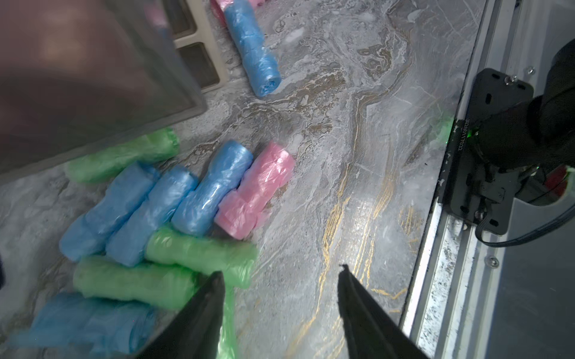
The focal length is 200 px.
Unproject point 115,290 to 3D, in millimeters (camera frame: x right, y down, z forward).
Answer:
(-161, 109, 193)

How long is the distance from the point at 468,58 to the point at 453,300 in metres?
0.30

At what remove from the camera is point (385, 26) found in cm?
29.3

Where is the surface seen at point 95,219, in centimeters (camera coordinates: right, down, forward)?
(-18.7, 4.6, 20.0)

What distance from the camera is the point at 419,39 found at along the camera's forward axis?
0.953 feet

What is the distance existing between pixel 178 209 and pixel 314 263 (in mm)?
159

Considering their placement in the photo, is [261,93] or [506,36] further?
[506,36]

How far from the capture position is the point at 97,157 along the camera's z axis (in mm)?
212

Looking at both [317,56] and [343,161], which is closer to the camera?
[343,161]

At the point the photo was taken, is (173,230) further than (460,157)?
No

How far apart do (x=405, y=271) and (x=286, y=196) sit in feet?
0.53

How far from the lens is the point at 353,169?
0.25 m

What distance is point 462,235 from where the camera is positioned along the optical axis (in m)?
0.24

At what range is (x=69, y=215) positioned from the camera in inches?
9.15

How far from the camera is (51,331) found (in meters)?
0.18

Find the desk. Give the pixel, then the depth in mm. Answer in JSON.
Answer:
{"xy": [342, 155], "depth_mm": 256}

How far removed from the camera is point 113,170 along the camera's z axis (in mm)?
221

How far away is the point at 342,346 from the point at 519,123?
28.6 centimetres
